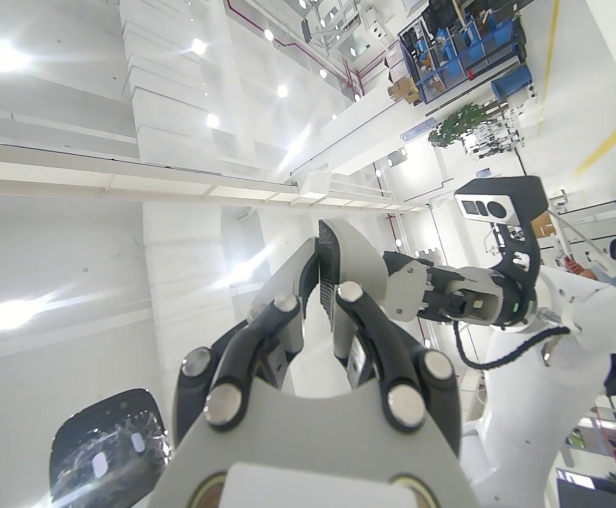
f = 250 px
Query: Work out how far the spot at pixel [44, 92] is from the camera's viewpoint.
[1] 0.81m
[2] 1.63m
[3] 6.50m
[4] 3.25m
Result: 4
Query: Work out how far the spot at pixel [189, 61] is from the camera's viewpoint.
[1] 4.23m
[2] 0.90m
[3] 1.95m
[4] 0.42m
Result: 1
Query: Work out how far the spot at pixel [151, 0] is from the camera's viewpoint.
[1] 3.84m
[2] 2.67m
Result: 1
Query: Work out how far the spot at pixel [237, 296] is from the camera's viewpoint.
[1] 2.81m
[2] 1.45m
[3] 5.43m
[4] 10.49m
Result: 3
